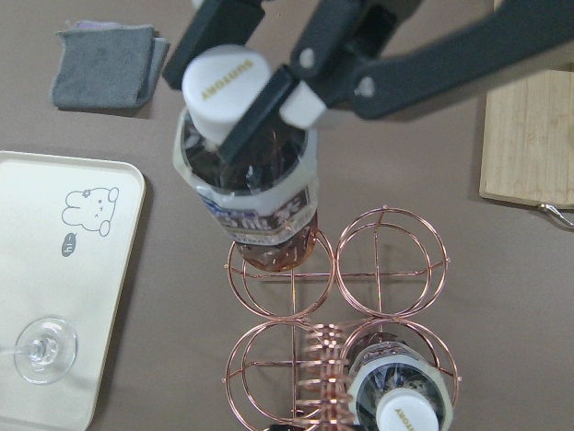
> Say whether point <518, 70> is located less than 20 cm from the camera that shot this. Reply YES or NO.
YES
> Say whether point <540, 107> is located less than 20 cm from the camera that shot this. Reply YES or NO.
NO
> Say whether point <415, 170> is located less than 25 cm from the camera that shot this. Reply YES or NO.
NO
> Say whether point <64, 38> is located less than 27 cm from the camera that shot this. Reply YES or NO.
NO
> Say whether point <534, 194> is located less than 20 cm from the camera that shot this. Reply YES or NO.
NO
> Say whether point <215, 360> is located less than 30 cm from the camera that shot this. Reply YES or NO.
NO
